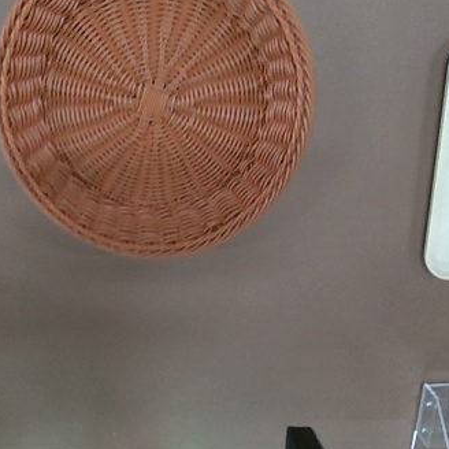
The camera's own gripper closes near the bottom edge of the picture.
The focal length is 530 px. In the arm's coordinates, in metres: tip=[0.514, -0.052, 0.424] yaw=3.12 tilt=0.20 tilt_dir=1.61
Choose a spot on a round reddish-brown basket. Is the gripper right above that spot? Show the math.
Round reddish-brown basket: pixel (156, 86)
Spot straight below the gripper: (153, 170)
Error right in the image ≈ 0.005 m
Error up in the image ≈ 0.083 m
Image right, in the arm's axes = (cos(yaw), sin(yaw)) = (cos(3.12), sin(3.12)) = (-1.000, 0.022)
Image up, in the arm's axes = (-sin(yaw), cos(yaw)) = (-0.022, -1.000)
Move = error right · image right + error up · image up = 0.005 · (-1.000, 0.022) + 0.083 · (-0.022, -1.000) = (-0.007, -0.083) m
Goal = tip + move = (0.514, -0.052) + (-0.007, -0.083) = (0.507, -0.135) m
Distance to move = √((-0.007)² + (-0.083)²) = 0.083 m
Lined up (within 0.02 m)? 0.083 ≥ 0.02, so no
